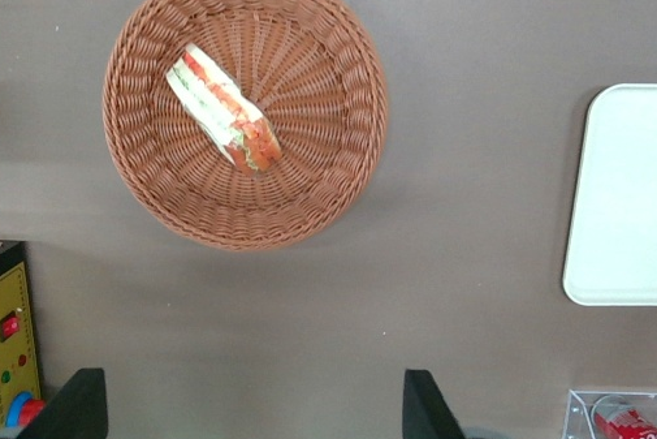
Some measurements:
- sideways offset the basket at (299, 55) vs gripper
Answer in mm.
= 18 to the right
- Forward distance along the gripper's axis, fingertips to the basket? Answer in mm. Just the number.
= 413
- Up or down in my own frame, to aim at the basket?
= up
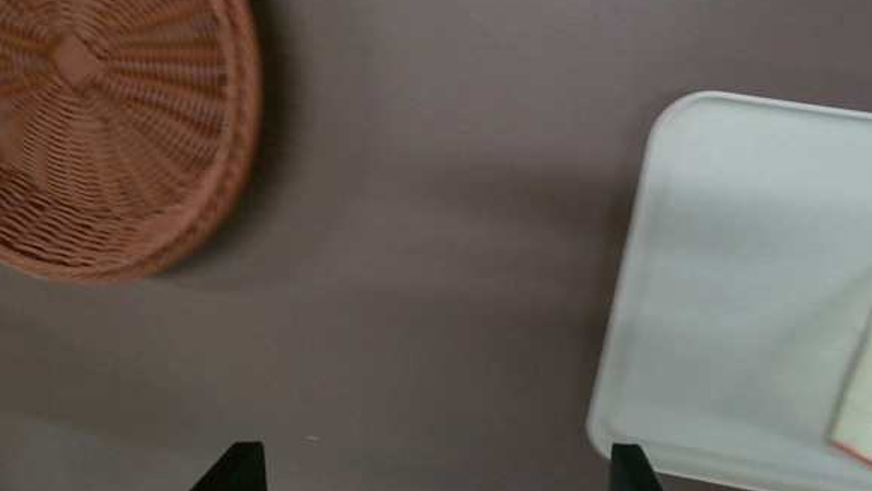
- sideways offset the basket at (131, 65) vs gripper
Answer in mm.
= 222 to the left
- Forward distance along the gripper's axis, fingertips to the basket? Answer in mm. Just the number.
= 250
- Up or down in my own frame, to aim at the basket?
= up
